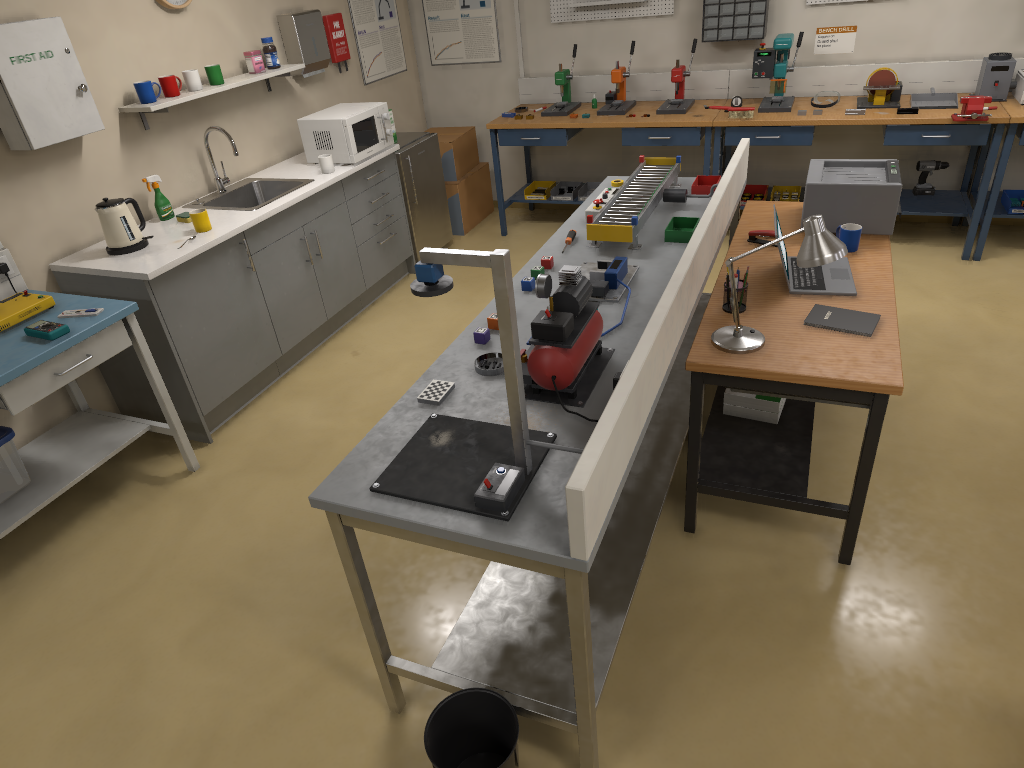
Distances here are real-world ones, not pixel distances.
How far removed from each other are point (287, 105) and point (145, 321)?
2.00m

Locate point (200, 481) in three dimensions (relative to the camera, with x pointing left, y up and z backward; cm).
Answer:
(142.5, -44.6, -316.8)

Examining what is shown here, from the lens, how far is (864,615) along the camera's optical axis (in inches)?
87.49

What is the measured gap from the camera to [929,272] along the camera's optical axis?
4.22m

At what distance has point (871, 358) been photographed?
2117 millimetres

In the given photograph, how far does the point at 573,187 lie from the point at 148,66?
306.5 cm

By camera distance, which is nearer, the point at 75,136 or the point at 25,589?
the point at 25,589

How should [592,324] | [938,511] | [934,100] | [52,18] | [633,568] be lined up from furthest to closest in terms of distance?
[934,100]
[52,18]
[938,511]
[633,568]
[592,324]

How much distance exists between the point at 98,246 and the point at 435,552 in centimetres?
222.3

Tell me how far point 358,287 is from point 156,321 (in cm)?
148.1

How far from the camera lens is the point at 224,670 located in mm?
2286

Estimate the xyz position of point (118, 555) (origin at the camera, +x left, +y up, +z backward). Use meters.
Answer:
(1.593, -0.694, -2.804)

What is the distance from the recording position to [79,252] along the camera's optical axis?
10.675 feet

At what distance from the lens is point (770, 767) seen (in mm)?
1853

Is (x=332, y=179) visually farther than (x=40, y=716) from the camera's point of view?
Yes

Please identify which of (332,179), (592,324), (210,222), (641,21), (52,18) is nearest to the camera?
(592,324)

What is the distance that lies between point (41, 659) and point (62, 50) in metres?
2.45

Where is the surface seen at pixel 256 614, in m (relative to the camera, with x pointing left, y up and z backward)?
(0.912, -0.823, -2.473)

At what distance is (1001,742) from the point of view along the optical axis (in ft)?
6.07

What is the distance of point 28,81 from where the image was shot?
283.1 cm

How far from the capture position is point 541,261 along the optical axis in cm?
265.2

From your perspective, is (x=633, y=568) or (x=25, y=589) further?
(x=25, y=589)

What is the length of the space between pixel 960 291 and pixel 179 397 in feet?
13.97
